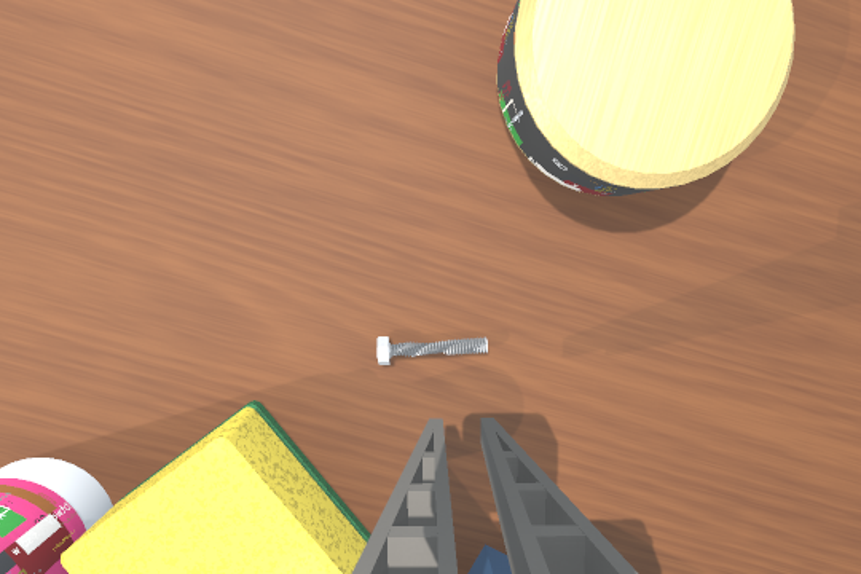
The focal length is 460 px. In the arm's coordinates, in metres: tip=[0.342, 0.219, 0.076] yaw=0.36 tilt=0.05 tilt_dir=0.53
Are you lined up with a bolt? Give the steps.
Bolt: pixel (428, 348)
Where the gripper would land: (448, 385)
Offset right in the image ≈ -0.008 m
Offset up in the image ≈ 0.016 m
Image right, in the arm's axes = (cos(yaw), sin(yaw)) = (cos(0.36), sin(0.36)) = (0.936, 0.352)
Image up, in the arm's axes = (-sin(yaw), cos(yaw)) = (-0.352, 0.936)
Move = offset right × image right + offset up × image up = -0.008 × (0.936, 0.352) + 0.016 × (-0.352, 0.936) = (-0.013, 0.012) m
Target = tip + move = (0.342, 0.219) + (-0.013, 0.012) = (0.329, 0.231) m
Length of the move = √((-0.013)² + 0.012²) = 0.018 m
Lined up (within 0.02 m)? 0.018 < 0.02, so yes
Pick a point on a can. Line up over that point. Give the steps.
Can: pixel (641, 86)
Where the gripper would land: (448, 385)
Offset right in the image ≈ 0.053 m
Offset up in the image ≈ 0.100 m
Image right, in the arm's axes = (cos(yaw), sin(yaw)) = (cos(0.36), sin(0.36)) = (0.936, 0.352)
Image up, in the arm's axes = (-sin(yaw), cos(yaw)) = (-0.352, 0.936)
Move = offset right × image right + offset up × image up = 0.053 × (0.936, 0.352) + 0.100 × (-0.352, 0.936) = (0.014, 0.112) m
Target = tip + move = (0.342, 0.219) + (0.014, 0.112) = (0.356, 0.331) m
Length of the move = √(0.014² + 0.112²) = 0.113 m
Lined up before the move (within 0.02 m)? 0.113 ≥ 0.02, so no
